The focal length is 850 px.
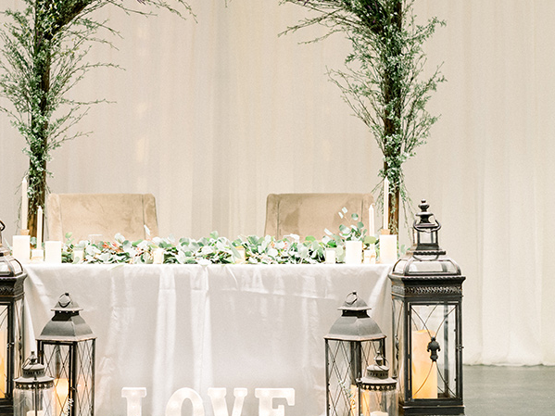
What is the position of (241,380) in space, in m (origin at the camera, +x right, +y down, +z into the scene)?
(-0.16, 0.77, 3.83)

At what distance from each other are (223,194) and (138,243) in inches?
96.2

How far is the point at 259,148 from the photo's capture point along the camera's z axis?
641 cm

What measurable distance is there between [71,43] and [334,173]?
7.37 feet

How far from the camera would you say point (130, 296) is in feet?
12.6

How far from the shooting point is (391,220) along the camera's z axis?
4382 mm

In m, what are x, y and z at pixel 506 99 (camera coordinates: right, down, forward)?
(1.70, -0.81, 6.39)

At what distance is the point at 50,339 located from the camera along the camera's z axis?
3.59 m

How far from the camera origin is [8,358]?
141 inches

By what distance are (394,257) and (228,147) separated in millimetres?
2579

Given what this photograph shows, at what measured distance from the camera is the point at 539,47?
6.39 metres

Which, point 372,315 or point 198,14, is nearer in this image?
point 372,315

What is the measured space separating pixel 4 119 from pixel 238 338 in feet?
10.8

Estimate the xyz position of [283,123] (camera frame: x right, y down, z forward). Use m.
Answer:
(0.04, -0.64, 6.41)

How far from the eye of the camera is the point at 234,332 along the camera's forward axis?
385 cm

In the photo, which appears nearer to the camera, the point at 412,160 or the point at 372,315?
the point at 372,315

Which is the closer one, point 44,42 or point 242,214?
point 44,42

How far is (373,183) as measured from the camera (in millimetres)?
6441

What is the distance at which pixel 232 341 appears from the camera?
3.84 meters

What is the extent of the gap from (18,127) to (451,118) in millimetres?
3370

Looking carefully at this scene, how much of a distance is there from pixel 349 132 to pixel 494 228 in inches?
50.1
